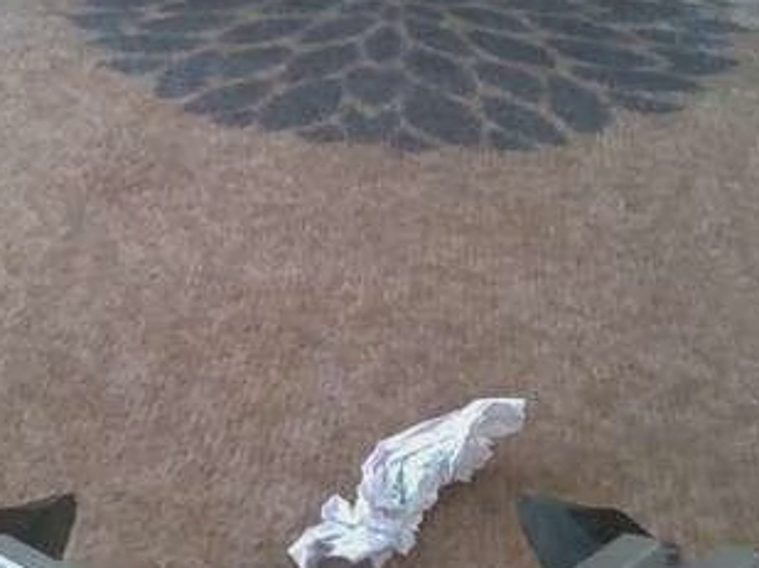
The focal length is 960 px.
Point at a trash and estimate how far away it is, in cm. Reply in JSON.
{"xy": [408, 483], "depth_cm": 25.1}
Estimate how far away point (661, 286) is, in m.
0.34
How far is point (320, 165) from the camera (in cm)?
40.9
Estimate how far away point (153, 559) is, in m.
0.25
